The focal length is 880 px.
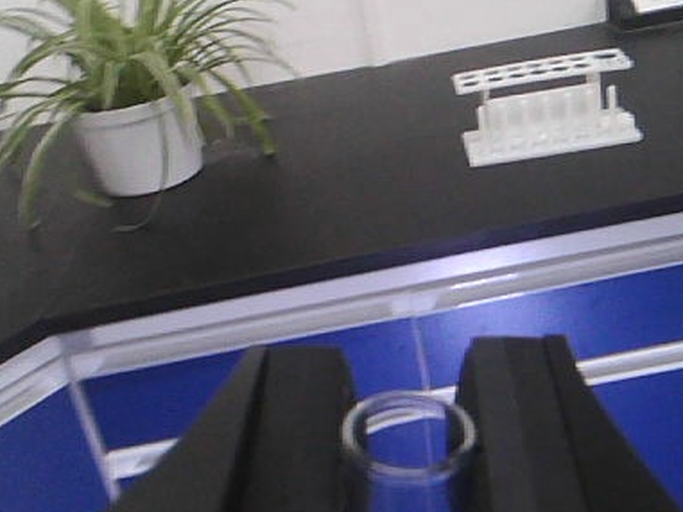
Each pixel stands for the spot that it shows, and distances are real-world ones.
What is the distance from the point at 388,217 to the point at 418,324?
5.03 inches

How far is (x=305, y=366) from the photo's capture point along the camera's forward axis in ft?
0.409

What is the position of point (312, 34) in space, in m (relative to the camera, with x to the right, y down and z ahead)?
(-0.051, -0.391, 1.547)

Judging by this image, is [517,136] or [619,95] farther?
[619,95]

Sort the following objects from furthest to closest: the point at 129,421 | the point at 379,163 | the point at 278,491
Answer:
the point at 379,163, the point at 129,421, the point at 278,491

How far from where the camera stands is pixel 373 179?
111.1cm

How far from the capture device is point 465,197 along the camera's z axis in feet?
3.326

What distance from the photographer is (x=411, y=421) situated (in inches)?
4.30

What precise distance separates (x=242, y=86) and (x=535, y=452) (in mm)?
1521

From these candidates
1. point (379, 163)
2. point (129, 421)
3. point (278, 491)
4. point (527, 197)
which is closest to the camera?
point (278, 491)

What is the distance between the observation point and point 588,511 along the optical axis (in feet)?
0.307

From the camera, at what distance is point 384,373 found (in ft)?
3.426

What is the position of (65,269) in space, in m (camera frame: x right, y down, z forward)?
(-0.314, 0.014, 1.045)

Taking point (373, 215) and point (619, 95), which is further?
point (619, 95)

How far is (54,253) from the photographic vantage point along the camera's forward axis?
1092 millimetres

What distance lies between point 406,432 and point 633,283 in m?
0.948

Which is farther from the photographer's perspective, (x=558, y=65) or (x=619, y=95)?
(x=619, y=95)

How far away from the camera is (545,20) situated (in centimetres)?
155.6

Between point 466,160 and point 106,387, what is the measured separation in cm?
50.5

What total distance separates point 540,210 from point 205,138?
606mm

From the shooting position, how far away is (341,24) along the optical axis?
154.0 centimetres

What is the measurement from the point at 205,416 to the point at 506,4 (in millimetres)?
1539

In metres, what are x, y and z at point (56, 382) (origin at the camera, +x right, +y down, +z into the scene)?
(-0.312, 0.137, 1.020)
